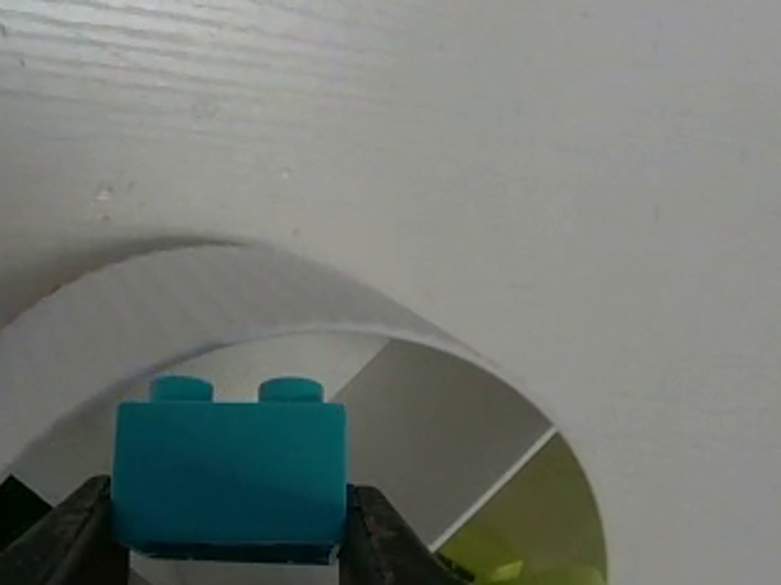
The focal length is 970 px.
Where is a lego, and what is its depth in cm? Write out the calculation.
Pixel: (214, 480)
Endpoints: (114, 469), (345, 469)
Size in the image = 345 - 114 = 231 px
Real size: about 3.2 cm
Depth = focal length * real size / size in the image = 970 * 3.2 / 231 = 13.4 cm
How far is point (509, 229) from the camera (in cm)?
27.8
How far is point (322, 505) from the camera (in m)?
0.131
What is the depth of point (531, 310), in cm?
29.1
